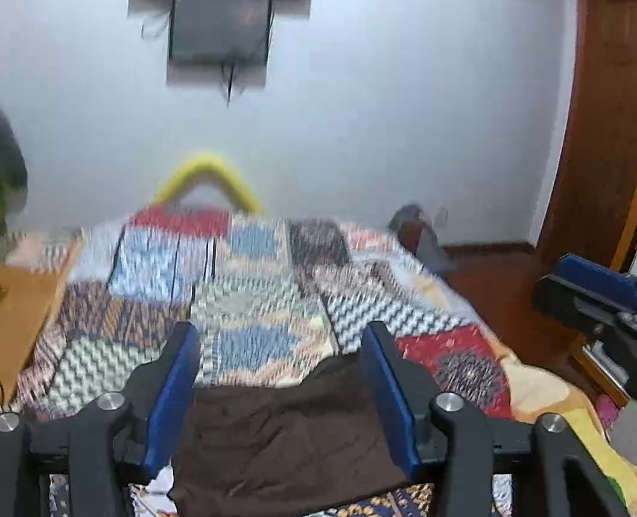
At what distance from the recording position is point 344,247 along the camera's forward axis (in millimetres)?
899

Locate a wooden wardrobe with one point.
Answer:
(606, 90)

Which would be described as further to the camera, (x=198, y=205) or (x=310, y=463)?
(x=198, y=205)

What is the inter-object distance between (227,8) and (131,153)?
2.394 ft

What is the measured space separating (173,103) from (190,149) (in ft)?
0.705

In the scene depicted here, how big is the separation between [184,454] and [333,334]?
27.9cm

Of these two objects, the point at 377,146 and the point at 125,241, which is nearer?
the point at 125,241

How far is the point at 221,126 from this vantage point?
145.7 cm

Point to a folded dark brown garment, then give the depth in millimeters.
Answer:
(280, 445), 345 millimeters

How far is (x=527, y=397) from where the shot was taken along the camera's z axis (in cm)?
47.4

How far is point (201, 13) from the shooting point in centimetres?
114.3

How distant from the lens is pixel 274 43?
1345mm

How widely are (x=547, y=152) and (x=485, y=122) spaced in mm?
649

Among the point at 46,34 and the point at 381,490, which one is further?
the point at 46,34

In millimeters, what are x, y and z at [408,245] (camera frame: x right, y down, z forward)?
(298, -41, 1212)

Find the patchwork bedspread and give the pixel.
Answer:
(256, 307)

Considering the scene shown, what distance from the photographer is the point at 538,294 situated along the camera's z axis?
0.502 ft

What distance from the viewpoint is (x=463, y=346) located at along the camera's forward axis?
1.789 ft

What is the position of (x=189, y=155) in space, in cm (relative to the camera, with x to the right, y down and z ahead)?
(-54.5, -44.0, 147.4)

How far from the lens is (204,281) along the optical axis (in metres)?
0.717
